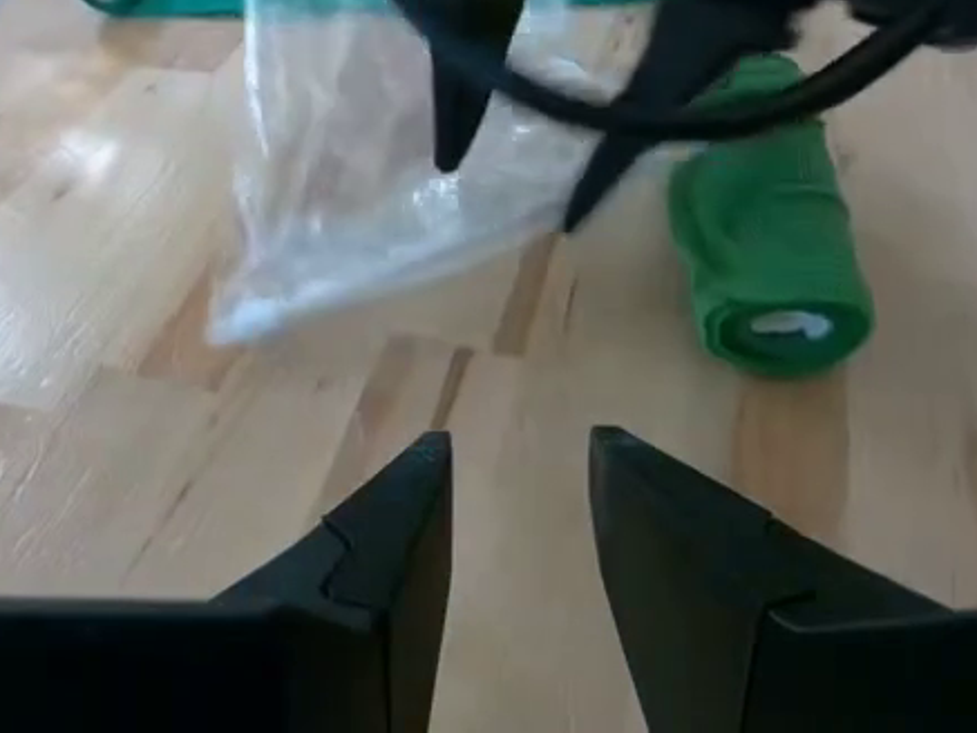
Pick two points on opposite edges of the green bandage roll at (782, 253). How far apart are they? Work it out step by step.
Actual size ≈ 4.2 cm
Endpoints: (691, 278), (851, 235)
Size in pixels = √((851 - 691)² + (278 - 235)²) = 166 px
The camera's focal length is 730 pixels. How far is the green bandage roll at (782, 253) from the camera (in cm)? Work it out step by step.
Depth = focal length · actual size / size in pixels = 730 · 4.2 / 166 = 18.5 cm
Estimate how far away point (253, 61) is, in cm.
33.5
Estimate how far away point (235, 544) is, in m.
0.188
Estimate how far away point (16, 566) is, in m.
0.190
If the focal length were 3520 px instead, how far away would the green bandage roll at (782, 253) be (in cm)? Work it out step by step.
Depth = focal length · actual size / size in pixels = 3520 · 4.2 / 166 = 89.1 cm
